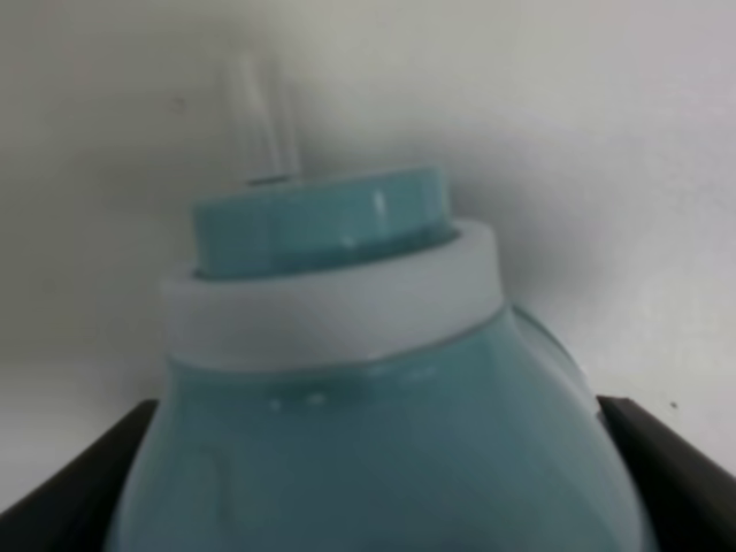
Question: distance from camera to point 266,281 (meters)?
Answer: The distance from the camera to point 266,281 is 0.14 m.

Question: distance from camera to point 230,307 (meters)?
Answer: The distance from the camera to point 230,307 is 0.14 m.

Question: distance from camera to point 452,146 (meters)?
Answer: The distance from the camera to point 452,146 is 0.14 m.

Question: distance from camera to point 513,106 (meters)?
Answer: The distance from the camera to point 513,106 is 0.14 m.

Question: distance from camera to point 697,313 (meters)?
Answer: The distance from the camera to point 697,313 is 0.15 m.

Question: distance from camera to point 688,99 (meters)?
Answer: The distance from the camera to point 688,99 is 0.14 m.

